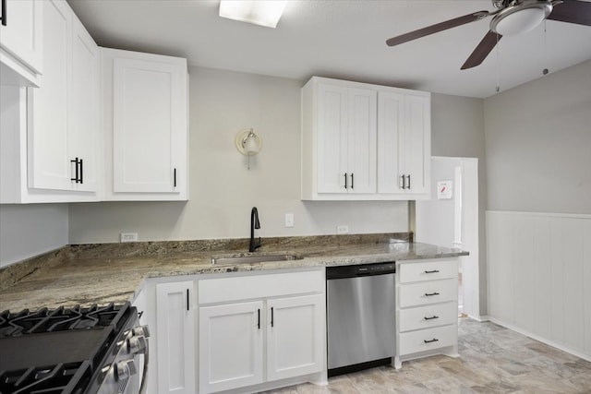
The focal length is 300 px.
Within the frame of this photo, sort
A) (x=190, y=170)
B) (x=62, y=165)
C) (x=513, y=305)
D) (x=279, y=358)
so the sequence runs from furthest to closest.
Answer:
(x=513, y=305), (x=190, y=170), (x=279, y=358), (x=62, y=165)

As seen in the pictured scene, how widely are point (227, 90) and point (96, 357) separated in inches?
88.3

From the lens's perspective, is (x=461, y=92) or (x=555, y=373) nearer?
(x=555, y=373)

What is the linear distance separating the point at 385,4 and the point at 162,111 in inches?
64.0

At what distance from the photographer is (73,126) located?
157 cm

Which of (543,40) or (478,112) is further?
(478,112)

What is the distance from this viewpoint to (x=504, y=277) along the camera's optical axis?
3.21 metres

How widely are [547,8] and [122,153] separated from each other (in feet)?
8.06

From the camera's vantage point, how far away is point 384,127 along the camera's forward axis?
2754 millimetres

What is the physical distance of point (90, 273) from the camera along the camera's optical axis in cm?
186

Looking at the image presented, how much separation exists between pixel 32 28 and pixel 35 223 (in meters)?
1.30

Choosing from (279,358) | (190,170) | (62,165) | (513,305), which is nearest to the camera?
(62,165)

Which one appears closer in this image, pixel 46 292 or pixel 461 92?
pixel 46 292

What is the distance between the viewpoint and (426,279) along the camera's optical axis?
98.3 inches

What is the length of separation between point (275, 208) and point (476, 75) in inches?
88.4

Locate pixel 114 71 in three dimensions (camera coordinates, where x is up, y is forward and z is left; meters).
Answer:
(0.86, 2.06, 1.24)

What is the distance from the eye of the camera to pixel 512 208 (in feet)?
10.3

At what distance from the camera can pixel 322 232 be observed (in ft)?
9.56

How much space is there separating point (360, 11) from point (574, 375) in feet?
10.2

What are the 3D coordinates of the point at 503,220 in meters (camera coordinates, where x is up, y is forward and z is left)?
(-0.26, 3.22, -2.24)

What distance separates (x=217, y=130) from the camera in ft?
8.59

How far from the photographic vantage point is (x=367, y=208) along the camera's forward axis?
307 centimetres

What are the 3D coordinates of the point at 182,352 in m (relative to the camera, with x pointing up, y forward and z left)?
(-1.00, 1.94, 0.73)
